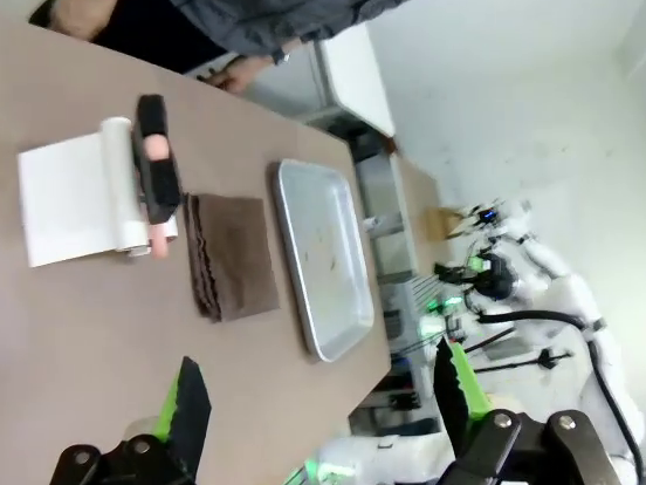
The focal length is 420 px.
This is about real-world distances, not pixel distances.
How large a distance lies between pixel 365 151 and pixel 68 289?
3.723 meters

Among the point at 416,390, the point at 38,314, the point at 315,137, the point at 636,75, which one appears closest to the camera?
the point at 38,314

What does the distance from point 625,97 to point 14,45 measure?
4142mm

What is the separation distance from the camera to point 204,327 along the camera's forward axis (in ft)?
1.623

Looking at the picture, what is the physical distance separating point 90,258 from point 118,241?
0.083 meters

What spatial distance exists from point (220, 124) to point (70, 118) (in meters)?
0.270

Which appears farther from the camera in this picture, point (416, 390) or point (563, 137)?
point (563, 137)

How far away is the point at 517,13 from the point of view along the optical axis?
8.230 feet

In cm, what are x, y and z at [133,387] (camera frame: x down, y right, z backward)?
(14.5, -19.1, -38.0)

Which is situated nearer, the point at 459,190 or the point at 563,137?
the point at 563,137

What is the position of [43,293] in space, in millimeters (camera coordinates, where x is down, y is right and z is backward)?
(43, -244, -313)

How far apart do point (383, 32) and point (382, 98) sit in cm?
153.1

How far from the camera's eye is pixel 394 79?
3.702 meters

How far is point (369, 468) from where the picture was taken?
0.872m

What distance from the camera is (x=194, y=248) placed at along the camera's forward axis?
19.74 inches

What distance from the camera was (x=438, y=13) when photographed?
103.50 inches

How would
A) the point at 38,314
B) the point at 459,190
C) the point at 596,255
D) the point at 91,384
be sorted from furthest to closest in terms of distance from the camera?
the point at 459,190
the point at 596,255
the point at 91,384
the point at 38,314

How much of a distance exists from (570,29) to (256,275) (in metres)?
3.337

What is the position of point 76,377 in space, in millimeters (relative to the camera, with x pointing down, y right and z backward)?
(121, -222, -323)

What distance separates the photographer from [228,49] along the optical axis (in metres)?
0.648

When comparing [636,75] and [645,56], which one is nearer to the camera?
[645,56]

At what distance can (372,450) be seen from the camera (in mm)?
888

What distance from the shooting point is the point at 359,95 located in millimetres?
1412
